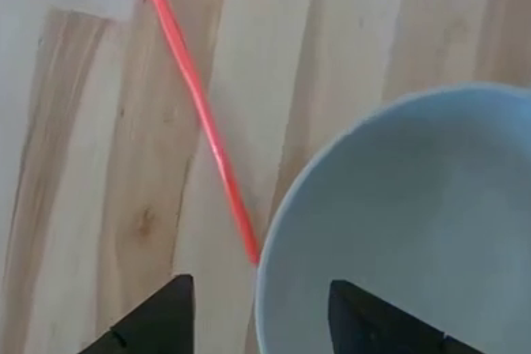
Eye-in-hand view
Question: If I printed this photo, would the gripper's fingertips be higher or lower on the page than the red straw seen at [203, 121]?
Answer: In the photo, the gripper's fingertips appear lower than the red straw seen at [203, 121].

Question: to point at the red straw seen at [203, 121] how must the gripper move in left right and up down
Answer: Shift it 2.3 centimetres to the left and 2.6 centimetres up.

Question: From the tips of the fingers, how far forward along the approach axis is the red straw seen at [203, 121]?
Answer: I'd say 13.0 centimetres.

